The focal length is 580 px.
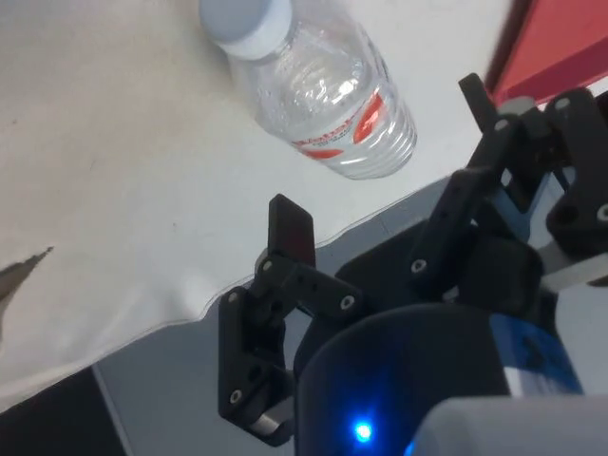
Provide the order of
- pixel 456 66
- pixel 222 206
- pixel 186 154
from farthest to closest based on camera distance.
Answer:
pixel 222 206 > pixel 456 66 > pixel 186 154

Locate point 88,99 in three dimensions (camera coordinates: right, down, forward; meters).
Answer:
(-0.103, -0.066, 0.276)

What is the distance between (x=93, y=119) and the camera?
292 millimetres

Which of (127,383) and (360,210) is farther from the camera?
(127,383)

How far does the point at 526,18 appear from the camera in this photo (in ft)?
1.31

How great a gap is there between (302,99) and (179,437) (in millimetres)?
1151

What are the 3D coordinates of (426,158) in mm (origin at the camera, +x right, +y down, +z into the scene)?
(136, -91, 657)

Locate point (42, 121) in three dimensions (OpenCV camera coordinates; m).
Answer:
(-0.124, -0.055, 0.275)

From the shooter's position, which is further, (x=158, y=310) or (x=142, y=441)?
(x=142, y=441)

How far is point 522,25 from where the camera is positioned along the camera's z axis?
440 millimetres

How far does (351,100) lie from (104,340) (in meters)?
0.57

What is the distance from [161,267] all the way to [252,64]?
0.37 meters

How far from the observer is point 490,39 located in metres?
0.44

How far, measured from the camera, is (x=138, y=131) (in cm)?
32.2

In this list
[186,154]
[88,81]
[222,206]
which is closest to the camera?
[88,81]

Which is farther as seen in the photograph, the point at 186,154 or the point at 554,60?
the point at 554,60

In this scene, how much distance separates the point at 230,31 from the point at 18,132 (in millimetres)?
128

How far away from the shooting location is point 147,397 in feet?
4.23

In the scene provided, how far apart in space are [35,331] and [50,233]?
22.3 centimetres

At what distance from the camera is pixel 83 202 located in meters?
0.37

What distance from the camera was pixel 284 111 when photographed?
25.9cm

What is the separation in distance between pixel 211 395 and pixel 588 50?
39.52 inches

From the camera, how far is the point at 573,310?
1.18 meters
